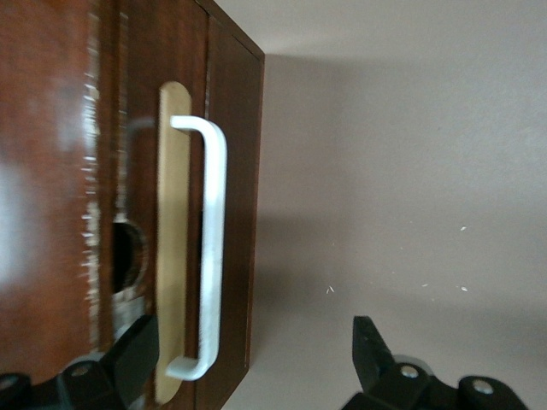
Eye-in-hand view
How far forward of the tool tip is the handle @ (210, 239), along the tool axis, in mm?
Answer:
39 millimetres
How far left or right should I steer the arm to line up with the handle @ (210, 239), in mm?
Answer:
29 millimetres left
